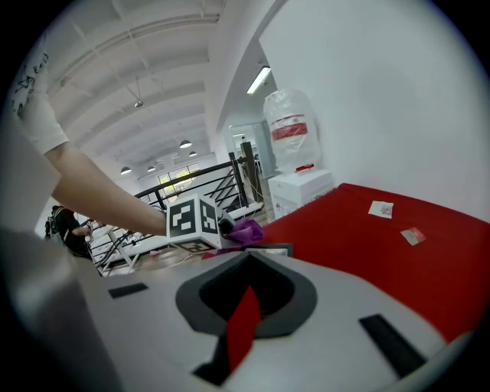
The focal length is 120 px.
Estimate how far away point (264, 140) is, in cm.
458.2
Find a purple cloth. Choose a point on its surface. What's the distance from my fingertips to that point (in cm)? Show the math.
Where the fingertips would meet: at (240, 248), depth ≈ 10.7 cm
Purple cloth: at (247, 232), depth ≈ 26.7 cm
Ahead = object depth − fingertip depth = 26.7 − 10.7 = 16.0 cm
Right of the fingertips ≈ 0.7 cm
Down from the fingertips ≈ 3.8 cm
Distance = √(ahead² + right² + down²) = √(16.0² + 0.7² + 3.8²) = 16.5 cm
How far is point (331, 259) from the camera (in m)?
0.22
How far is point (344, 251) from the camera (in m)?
0.22
